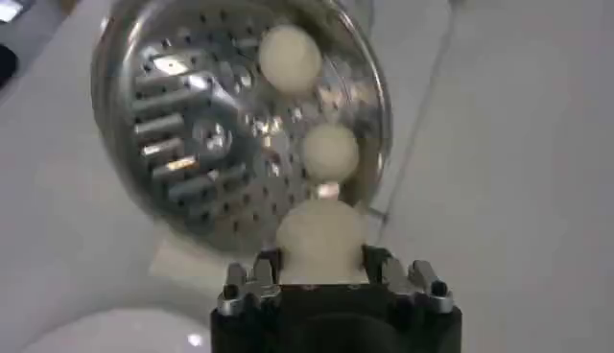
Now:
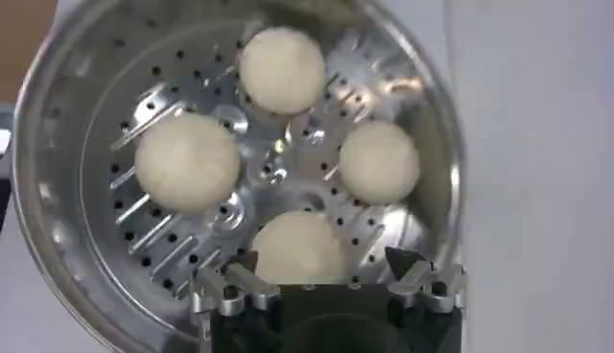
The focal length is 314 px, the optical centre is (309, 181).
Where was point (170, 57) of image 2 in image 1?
[216, 13]
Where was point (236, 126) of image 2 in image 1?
[242, 81]
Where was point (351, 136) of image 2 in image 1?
[321, 128]
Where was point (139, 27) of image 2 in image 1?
out of view
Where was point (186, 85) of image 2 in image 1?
[219, 38]
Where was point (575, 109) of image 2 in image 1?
[479, 178]
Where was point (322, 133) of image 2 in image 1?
[300, 115]
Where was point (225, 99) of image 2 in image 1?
[242, 61]
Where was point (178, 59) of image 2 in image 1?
[221, 18]
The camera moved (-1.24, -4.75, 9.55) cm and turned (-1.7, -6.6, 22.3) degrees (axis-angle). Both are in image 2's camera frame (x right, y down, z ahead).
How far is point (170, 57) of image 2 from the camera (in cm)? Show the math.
Match in image 1: (216, 13)
Lens distortion: small
With the camera's turn undone = (216, 13) rotated by (1.7, 6.6, -22.3) degrees = (196, 48)
Parallax in x = 196 - 170 = 26 px
Pixels from centre = 196 - 309 = -113 px
Depth = (focal length * move right - pixels from centre * move ahead) / parallax = (314 * (-1.24) - (-113) * 9.55) / 26 = (-389.36 - (-1079.15)) / 26 = 689.79 / 26 = 26.5 cm
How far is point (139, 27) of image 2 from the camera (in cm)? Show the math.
Match in image 1: out of view, so can't triangulate
Depth by eye ~ 23.7 cm
